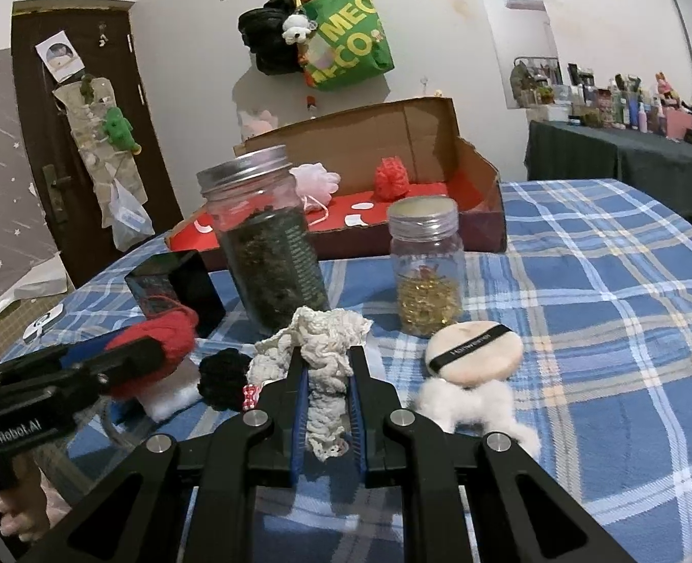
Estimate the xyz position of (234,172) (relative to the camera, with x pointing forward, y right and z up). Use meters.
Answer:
(0.149, -0.057, 0.057)

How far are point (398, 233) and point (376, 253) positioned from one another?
10.9 centimetres

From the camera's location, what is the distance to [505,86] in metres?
0.988

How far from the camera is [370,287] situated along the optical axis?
0.253 metres

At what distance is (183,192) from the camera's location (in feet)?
5.221

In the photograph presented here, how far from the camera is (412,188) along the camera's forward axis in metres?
0.472

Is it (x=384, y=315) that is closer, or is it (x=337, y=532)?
(x=337, y=532)

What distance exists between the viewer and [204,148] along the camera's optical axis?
1422 millimetres

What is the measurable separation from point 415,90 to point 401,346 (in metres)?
1.248

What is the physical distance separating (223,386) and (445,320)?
0.449 ft

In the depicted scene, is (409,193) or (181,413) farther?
(409,193)

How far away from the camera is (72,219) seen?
946 mm

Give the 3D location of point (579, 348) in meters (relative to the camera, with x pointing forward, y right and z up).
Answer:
(0.143, 0.136, -0.039)

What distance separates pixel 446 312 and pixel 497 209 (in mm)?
112

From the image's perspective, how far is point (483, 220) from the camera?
241 mm

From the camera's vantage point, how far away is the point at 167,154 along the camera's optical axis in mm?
1477

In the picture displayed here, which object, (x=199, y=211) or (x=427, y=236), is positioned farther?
(x=199, y=211)

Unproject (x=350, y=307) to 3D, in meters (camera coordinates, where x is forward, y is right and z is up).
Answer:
(0.237, 0.003, -0.020)

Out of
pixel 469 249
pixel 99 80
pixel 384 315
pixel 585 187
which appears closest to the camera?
pixel 384 315

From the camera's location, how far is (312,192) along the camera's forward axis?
1.457ft

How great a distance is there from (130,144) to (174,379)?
5.108 ft

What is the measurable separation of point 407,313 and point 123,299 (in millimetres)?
375

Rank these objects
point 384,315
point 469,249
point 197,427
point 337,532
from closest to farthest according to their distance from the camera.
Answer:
point 337,532 < point 197,427 < point 384,315 < point 469,249
